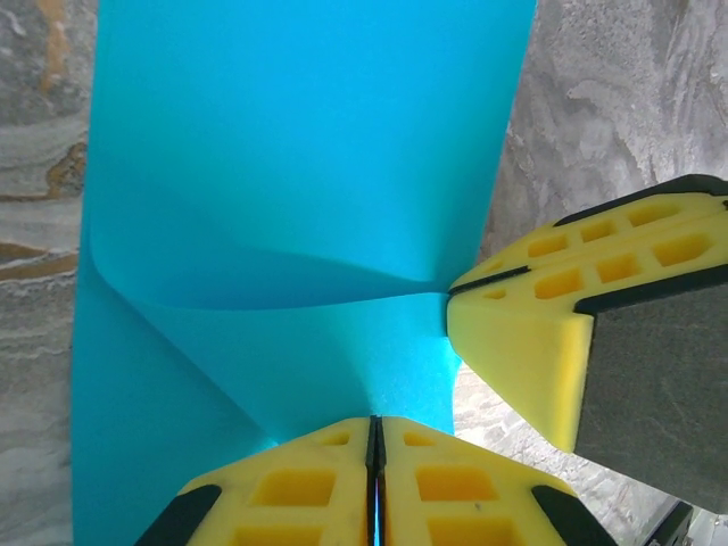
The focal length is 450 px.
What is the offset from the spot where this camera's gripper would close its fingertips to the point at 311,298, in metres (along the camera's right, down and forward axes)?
(-0.014, -0.030, 0.005)

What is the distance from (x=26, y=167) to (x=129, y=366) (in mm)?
34

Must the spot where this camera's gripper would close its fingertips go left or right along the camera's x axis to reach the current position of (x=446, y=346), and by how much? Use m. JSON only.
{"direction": "right", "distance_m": 0.020}

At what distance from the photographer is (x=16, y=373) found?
6.6 cm

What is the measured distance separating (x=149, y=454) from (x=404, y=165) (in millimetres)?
82

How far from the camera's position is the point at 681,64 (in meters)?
0.20

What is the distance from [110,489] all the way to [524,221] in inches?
5.05

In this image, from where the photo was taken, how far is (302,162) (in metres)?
0.09

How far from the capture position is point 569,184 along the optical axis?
0.514 feet

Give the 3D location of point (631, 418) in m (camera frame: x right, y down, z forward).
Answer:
(0.052, 0.029, 0.088)

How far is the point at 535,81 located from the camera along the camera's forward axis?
0.430ft

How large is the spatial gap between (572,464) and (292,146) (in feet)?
0.68

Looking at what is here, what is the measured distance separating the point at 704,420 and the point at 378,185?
8.1 centimetres

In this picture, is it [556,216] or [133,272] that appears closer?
[133,272]

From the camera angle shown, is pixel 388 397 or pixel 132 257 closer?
pixel 132 257

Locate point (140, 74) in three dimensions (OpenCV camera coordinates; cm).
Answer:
(-3.5, -3.0, 6.8)

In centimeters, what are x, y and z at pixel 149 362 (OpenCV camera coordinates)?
(-3.9, 1.6, 7.8)

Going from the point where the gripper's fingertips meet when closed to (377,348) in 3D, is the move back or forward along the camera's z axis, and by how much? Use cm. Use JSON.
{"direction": "forward", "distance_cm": 1.9}

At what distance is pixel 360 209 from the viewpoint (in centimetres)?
10.2

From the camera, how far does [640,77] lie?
17.5 cm

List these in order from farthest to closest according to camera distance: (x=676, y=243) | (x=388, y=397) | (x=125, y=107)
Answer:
(x=388, y=397) > (x=676, y=243) > (x=125, y=107)

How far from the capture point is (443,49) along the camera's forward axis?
0.10 metres

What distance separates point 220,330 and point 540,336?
63 millimetres

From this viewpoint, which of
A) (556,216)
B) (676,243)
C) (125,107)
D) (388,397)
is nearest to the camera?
(125,107)

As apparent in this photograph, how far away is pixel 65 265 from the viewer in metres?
0.07

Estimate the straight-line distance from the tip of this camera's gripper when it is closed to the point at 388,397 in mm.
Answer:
24

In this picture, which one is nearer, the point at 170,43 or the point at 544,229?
the point at 170,43
